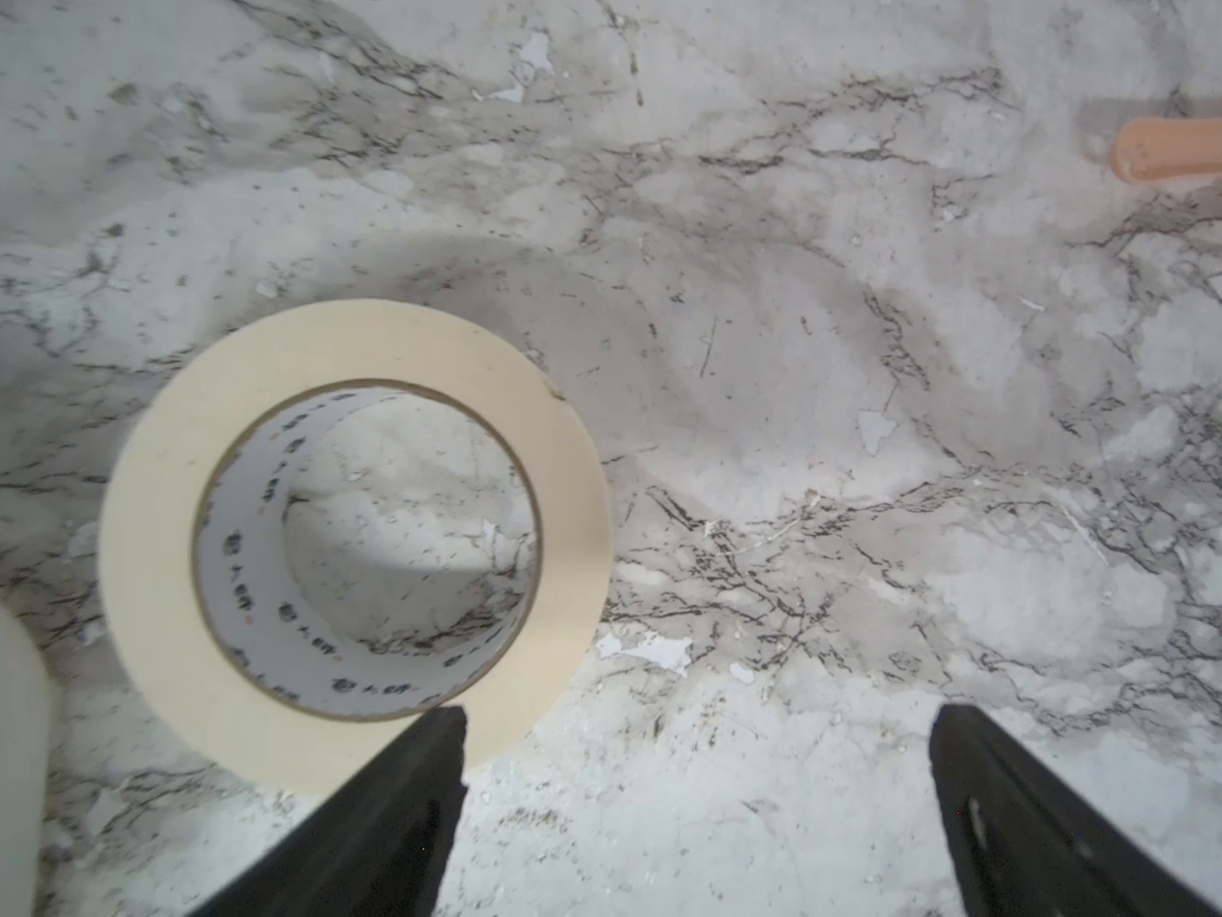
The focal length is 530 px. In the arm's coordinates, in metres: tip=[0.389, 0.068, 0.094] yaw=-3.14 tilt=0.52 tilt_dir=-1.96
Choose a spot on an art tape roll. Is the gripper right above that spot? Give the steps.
Art tape roll: at (293, 706)
Where the gripper would land: (632, 610)
Error right in the picture ≈ -0.085 m
Error up in the picture ≈ -0.009 m
Picture right, in the arm's axes = (cos(yaw), sin(yaw)) = (cos(-3.14), sin(-3.14)) = (-1.000, -0.002)
Picture up, in the arm's axes = (-sin(yaw), cos(yaw)) = (0.002, -1.000)
Move = error right × picture right + error up × picture up = -0.085 × (-1.000, -0.002) + (-0.009) × (0.002, -1.000) = (0.085, 0.009) m
Goal = tip + move = (0.389, 0.068) + (0.085, 0.009) = (0.474, 0.077) m
Distance to move = √(0.085² + 0.009²) = 0.085 m
Lined up (within 0.02 m)? 0.085 ≥ 0.02, so no
